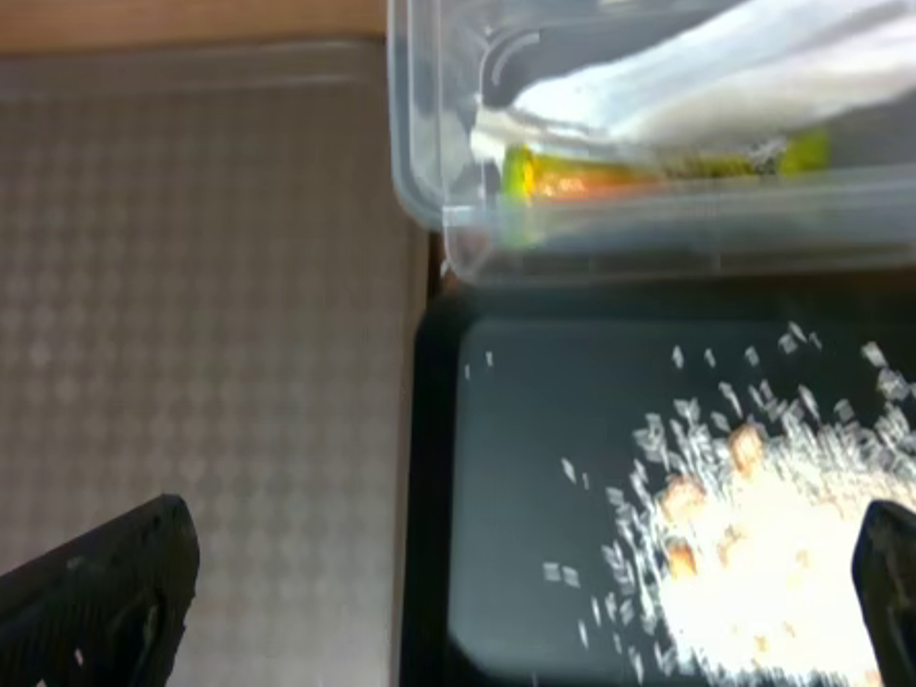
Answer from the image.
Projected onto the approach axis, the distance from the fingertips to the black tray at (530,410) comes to 18.2 centimeters.
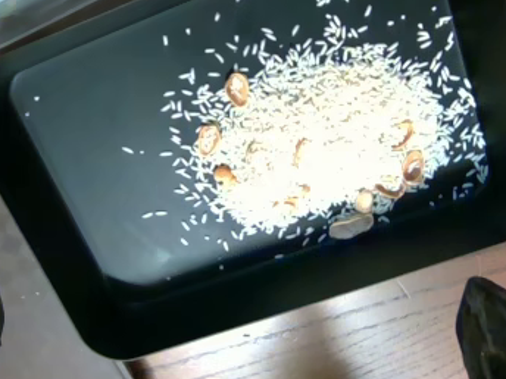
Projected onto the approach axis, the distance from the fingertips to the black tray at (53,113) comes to 18.9 centimeters.
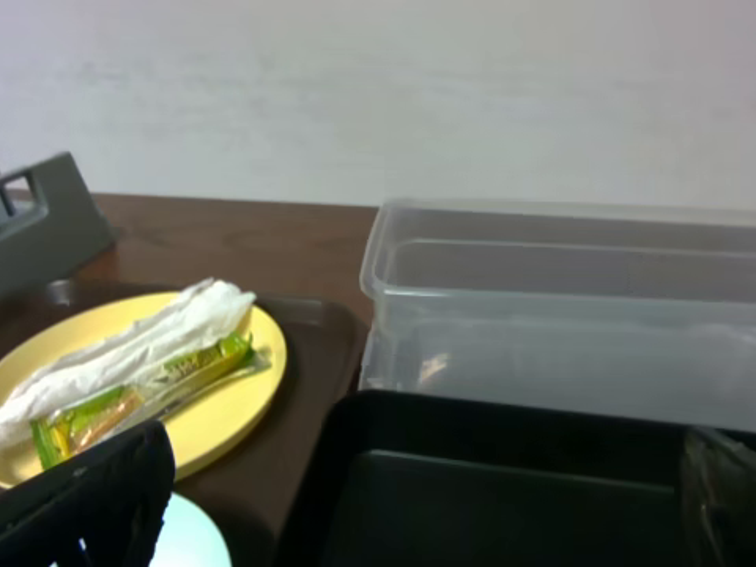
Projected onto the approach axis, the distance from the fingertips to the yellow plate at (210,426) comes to 17.3 centimeters.
